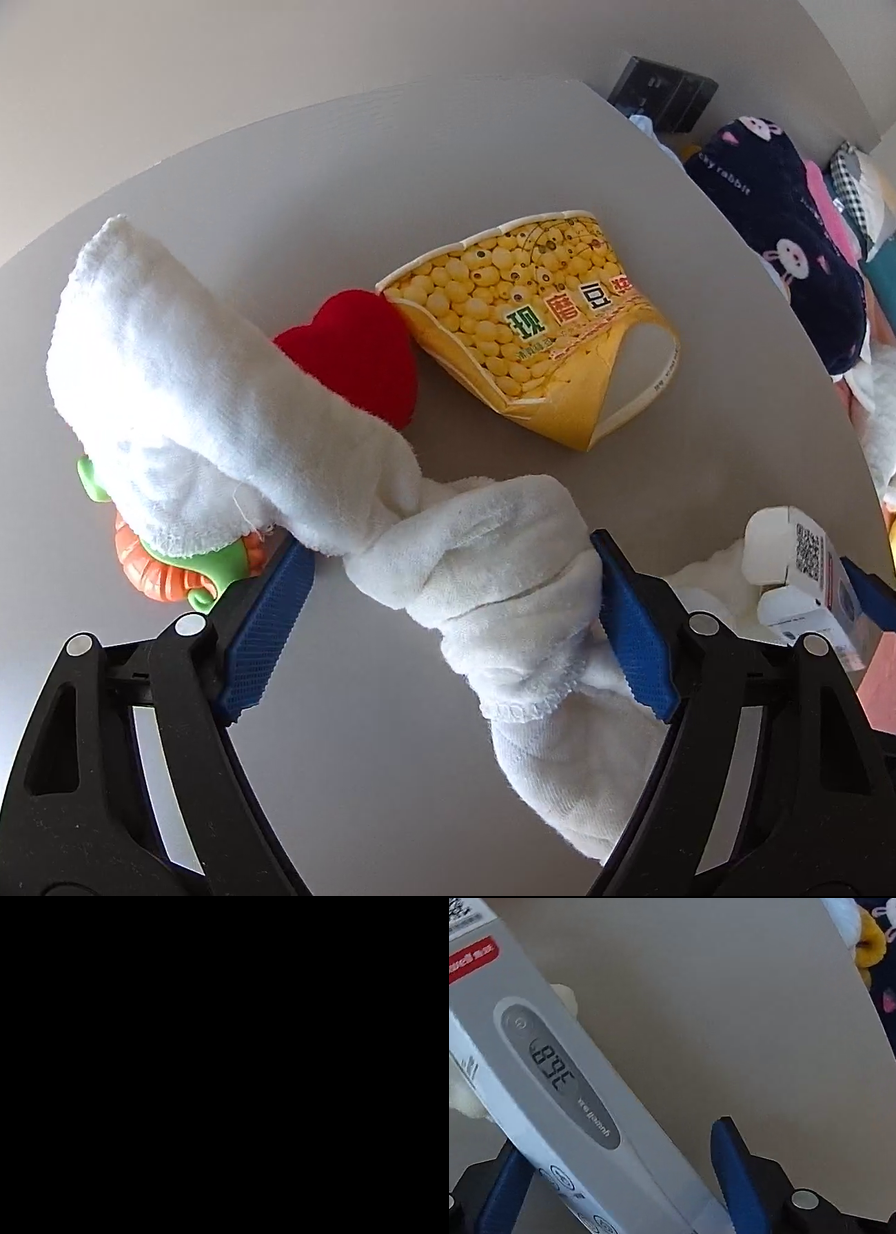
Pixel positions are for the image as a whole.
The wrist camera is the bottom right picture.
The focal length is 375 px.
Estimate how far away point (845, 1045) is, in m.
0.161
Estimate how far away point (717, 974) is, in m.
0.166
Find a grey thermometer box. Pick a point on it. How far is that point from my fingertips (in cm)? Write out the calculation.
Where the fingertips would meet: at (625, 1137), depth ≈ 12.9 cm
Grey thermometer box: at (557, 1089), depth ≈ 9.3 cm
Ahead = object depth − fingertip depth = 9.3 − 12.9 = -3.6 cm
Right of the fingertips ≈ -1.8 cm
Down from the fingertips ≈ -2.3 cm
Total distance = √(ahead² + right² + down²) = √((-3.6)² + (-1.8)² + (-2.3)²) = 4.6 cm
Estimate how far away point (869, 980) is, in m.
0.300
